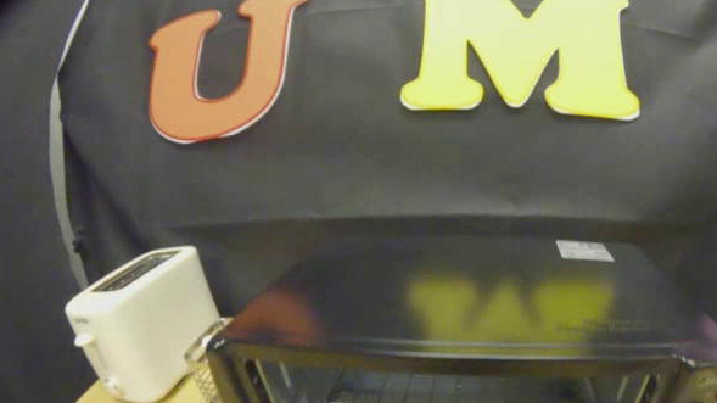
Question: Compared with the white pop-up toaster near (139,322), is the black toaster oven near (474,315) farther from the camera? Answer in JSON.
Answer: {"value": false}

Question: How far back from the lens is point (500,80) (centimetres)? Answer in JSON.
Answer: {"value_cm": 51.8}

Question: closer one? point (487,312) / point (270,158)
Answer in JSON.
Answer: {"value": "point (487,312)"}

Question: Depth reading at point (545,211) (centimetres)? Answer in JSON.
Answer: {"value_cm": 50.6}

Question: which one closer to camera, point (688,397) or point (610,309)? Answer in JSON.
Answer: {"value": "point (688,397)"}

